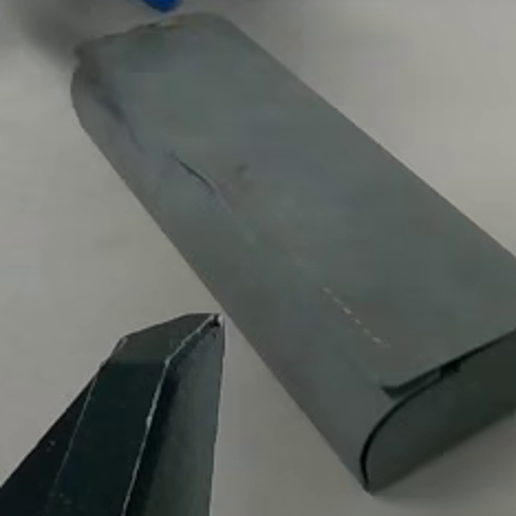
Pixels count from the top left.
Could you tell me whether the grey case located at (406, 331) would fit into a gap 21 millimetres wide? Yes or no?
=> no
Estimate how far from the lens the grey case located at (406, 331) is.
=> 163 millimetres
